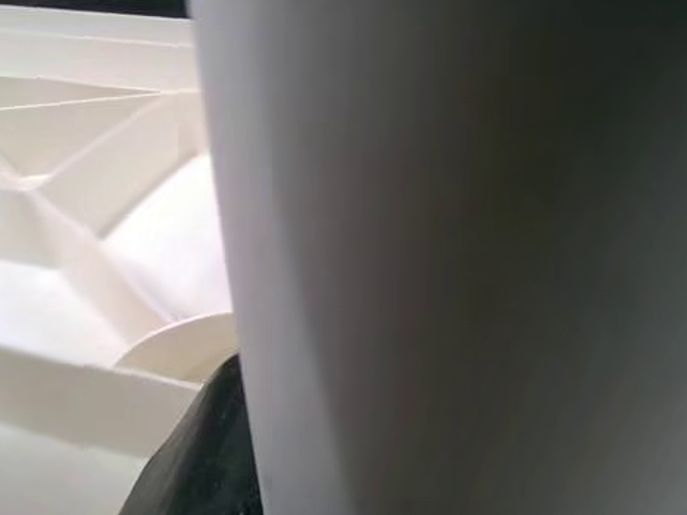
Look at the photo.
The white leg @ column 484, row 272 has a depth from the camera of 5 cm.
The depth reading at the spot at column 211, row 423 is 7 cm.
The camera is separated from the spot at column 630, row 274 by 5 cm.
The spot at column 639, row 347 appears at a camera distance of 5 cm.
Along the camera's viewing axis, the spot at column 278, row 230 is 6 cm out.
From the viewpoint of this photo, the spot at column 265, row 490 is 6 cm away.
